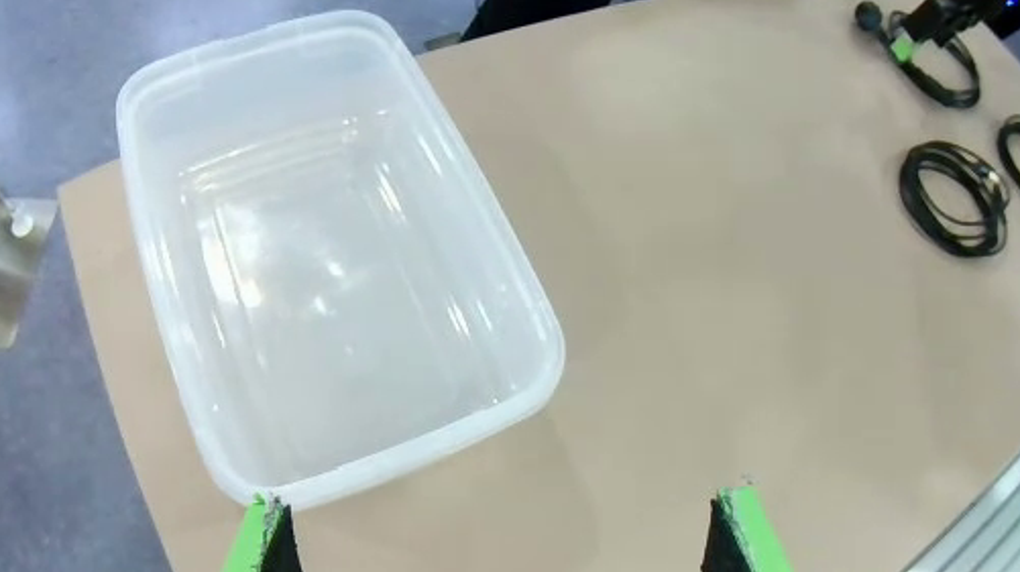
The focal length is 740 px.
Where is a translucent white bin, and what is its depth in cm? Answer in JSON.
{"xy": [357, 322], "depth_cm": 51.6}
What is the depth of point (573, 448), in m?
0.51
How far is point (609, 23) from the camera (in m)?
0.71
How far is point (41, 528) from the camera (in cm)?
119.8
